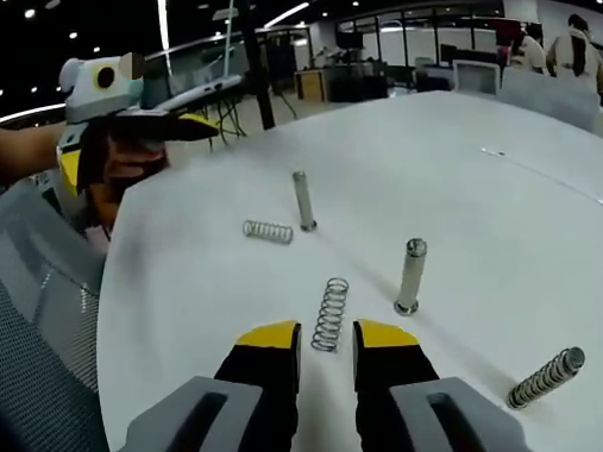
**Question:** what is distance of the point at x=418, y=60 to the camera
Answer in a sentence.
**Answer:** The camera depth at the point at x=418, y=60 is 161.4 in.

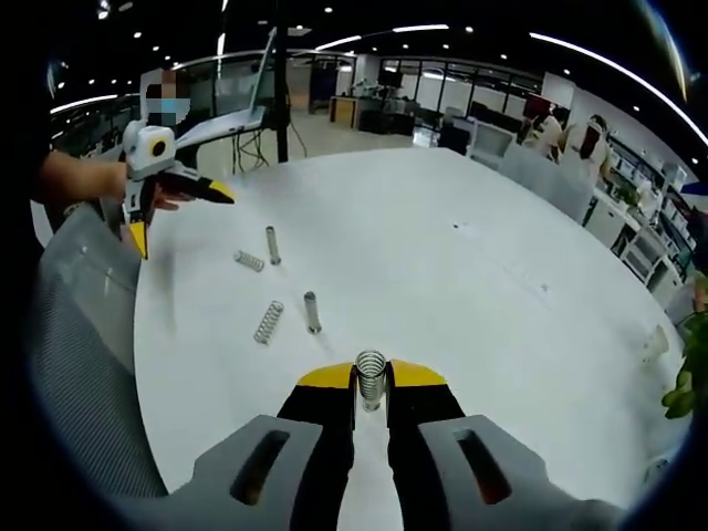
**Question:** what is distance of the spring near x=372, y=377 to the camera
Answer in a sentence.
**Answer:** The camera depth at the spring near x=372, y=377 is 4.5 in.

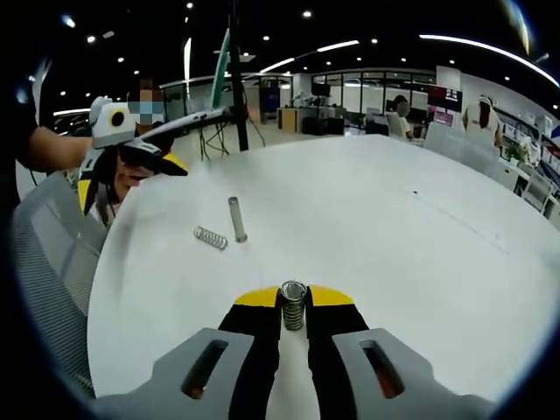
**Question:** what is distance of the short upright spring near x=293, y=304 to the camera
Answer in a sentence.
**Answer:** The camera depth at the short upright spring near x=293, y=304 is 4.1 in.

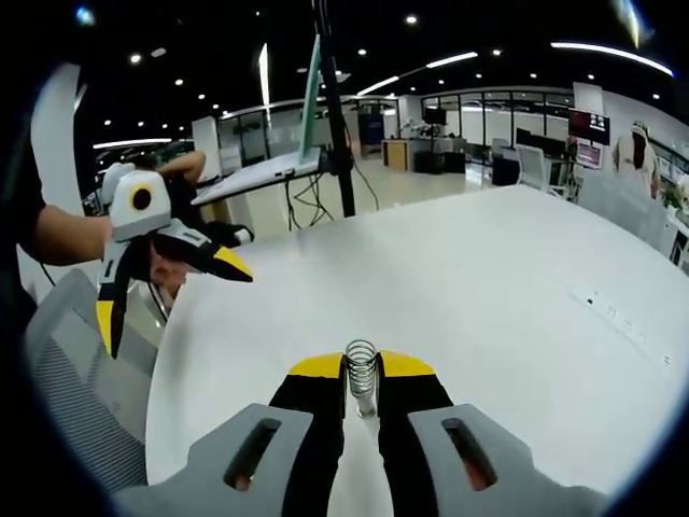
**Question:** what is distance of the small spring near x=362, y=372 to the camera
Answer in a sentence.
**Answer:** The camera depth at the small spring near x=362, y=372 is 4.4 in.

